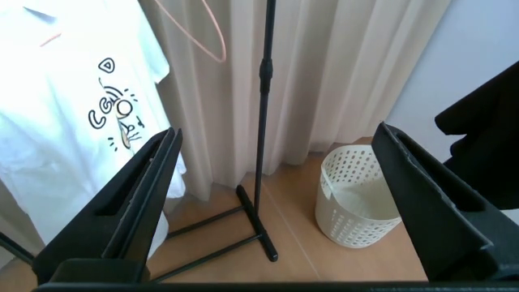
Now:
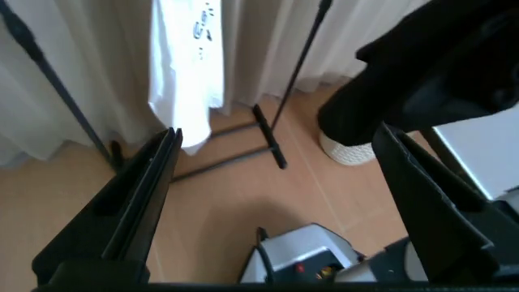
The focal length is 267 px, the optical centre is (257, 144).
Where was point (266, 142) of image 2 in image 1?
[252, 229]
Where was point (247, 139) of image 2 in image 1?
[231, 228]
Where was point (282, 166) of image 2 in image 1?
[272, 258]
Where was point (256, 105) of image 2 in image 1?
[239, 186]
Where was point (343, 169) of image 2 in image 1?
[350, 253]
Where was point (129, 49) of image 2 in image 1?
hidden
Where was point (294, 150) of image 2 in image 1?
[287, 235]
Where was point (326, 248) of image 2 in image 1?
out of view
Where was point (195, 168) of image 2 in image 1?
[168, 270]
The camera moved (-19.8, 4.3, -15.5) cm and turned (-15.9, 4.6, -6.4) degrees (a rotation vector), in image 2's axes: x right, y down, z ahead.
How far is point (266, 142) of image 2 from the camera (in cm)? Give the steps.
Same point in image 1: (252, 229)
Lens distortion: small
With the camera's turn undone = (252, 229) rotated by (15.9, -4.6, 6.4) degrees = (226, 150)
Disparity in x = 226 - 266 = -40 px
Pixels from centre = 226 - 257 = -31 px
Depth = (focal length * move right - pixels from centre * move ahead) / disparity = (267 * (-19.8) - (-31) * (-15.5)) / (-40) = (-5286.6 - 480.5) / (-40) = -5767.1 / (-40) = 144.2 cm
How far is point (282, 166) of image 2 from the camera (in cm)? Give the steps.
Same point in image 1: (272, 258)
Lens distortion: small
With the camera's turn undone = (272, 258) rotated by (15.9, -4.6, 6.4) degrees = (242, 178)
Disparity in x = 242 - 282 = -40 px
Pixels from centre = 242 - 257 = -15 px
Depth = (focal length * move right - pixels from centre * move ahead) / disparity = (267 * (-19.8) - (-15) * (-15.5)) / (-40) = (-5286.6 - 232.5) / (-40) = -5519.1 / (-40) = 138.0 cm
